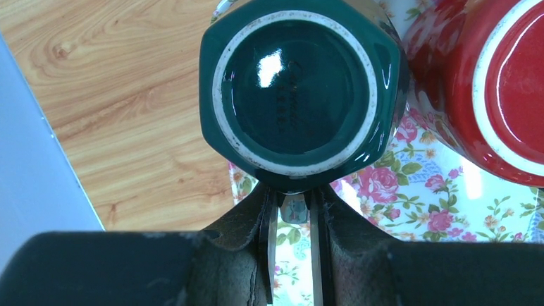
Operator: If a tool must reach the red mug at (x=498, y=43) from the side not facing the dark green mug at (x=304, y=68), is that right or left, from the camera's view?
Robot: right
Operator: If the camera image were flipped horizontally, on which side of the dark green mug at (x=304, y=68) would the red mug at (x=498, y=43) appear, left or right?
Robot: left
